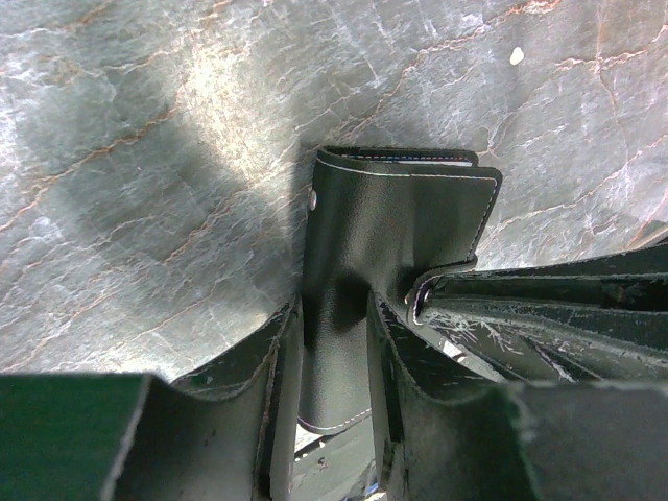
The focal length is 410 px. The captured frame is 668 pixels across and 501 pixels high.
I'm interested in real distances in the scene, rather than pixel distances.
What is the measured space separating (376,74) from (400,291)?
77mm

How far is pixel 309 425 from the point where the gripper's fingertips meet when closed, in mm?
50

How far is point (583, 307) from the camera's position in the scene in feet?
0.390

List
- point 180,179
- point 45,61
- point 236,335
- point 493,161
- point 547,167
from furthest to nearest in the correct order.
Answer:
point 547,167, point 493,161, point 236,335, point 180,179, point 45,61

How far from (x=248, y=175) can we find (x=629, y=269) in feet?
0.379

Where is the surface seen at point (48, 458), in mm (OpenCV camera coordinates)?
(-21, 15, 29)

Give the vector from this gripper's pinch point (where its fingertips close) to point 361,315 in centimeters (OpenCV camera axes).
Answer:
(1.0, 0.4, 0.1)

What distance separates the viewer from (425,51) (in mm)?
136

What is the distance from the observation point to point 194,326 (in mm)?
135

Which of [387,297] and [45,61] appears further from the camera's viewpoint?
[387,297]

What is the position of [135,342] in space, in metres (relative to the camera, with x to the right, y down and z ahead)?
(-0.064, 0.028, 0.127)

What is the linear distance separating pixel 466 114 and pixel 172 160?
109mm

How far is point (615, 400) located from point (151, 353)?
13.1 centimetres

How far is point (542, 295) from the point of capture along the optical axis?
0.131m

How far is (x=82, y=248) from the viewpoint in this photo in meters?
0.108

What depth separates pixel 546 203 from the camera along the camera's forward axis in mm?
212

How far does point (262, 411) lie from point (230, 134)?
7.9 centimetres

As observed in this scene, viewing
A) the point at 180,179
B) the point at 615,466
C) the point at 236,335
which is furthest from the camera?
the point at 236,335

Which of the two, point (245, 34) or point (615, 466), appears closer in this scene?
point (615, 466)

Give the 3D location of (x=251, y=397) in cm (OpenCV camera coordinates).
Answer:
(-1.3, 2.2, 6.1)

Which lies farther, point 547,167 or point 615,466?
point 547,167

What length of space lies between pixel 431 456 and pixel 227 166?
93 millimetres

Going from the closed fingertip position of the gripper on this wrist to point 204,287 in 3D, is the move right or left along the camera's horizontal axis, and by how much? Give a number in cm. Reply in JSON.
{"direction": "left", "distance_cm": 4.2}

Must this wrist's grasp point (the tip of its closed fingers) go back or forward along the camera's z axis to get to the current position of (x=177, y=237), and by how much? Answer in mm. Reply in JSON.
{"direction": "back", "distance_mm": 29}

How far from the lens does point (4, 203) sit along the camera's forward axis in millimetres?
95

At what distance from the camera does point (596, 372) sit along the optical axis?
119 mm

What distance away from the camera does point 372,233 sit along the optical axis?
5.26 inches
